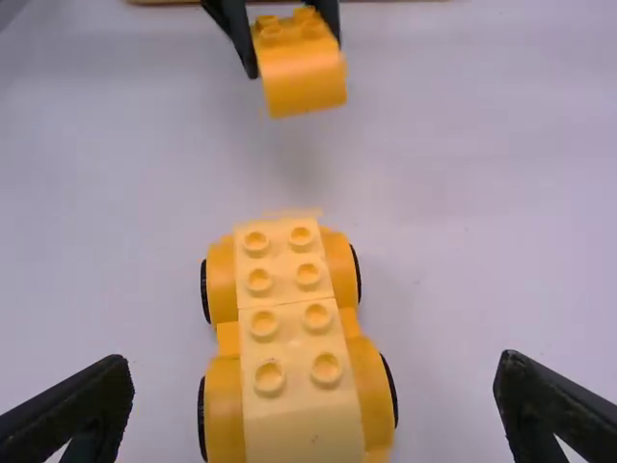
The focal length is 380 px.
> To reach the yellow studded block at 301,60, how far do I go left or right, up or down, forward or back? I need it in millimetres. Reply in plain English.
Go 4 mm to the left, 70 mm up and 89 mm forward.
